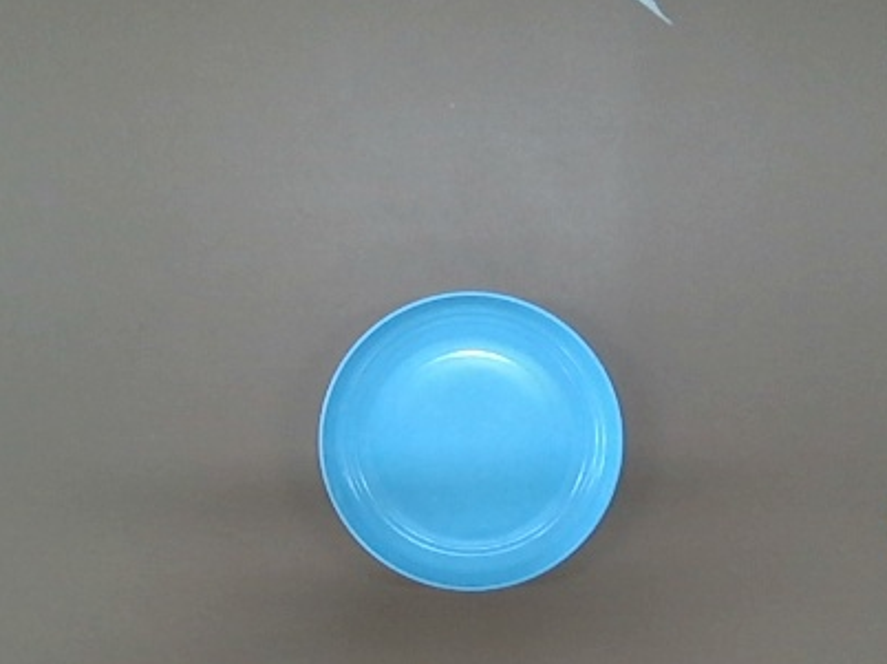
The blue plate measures 20 centimeters across.
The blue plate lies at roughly 57 centimeters from the camera.
